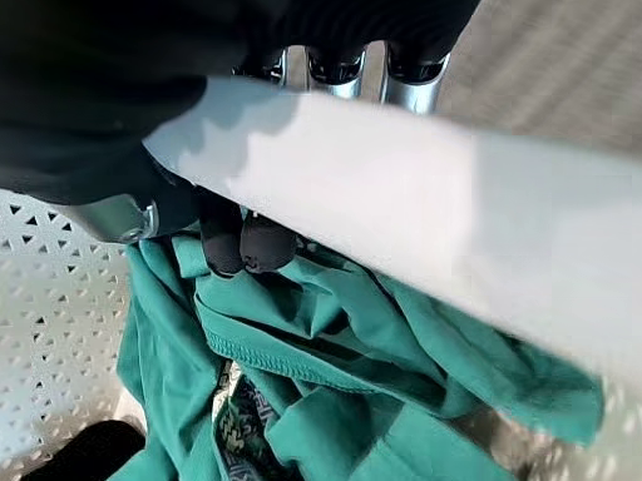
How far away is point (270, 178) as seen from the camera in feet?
0.224

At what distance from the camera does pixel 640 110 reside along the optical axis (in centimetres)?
58.9

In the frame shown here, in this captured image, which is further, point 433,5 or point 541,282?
point 433,5

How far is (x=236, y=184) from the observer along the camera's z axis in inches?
2.83

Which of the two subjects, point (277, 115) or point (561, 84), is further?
point (561, 84)

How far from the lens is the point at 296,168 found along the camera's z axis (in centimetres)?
6.6

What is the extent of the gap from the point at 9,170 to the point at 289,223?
1.83 inches

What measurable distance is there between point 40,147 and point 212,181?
0.090 feet

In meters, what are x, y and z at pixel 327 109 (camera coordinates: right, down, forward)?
(0.001, -0.021, 0.066)

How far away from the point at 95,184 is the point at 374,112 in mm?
53

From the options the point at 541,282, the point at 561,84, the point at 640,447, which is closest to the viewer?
the point at 541,282

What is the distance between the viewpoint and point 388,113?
63 millimetres

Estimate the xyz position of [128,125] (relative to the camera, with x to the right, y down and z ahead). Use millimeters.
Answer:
(-30, -18, 61)

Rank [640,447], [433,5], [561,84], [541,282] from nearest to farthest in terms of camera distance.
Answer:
[541,282] → [433,5] → [640,447] → [561,84]

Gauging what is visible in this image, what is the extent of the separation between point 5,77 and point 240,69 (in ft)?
0.129

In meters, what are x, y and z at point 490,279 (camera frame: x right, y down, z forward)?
(0.022, 0.005, 0.054)

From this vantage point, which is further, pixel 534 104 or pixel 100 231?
pixel 534 104

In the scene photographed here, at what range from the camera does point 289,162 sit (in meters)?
0.067

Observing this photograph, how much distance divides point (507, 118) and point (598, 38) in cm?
15.8

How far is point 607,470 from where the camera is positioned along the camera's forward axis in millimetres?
123

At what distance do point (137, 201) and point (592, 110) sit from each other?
2.359 feet

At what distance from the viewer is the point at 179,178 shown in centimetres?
9.0

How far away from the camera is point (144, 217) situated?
9.0cm
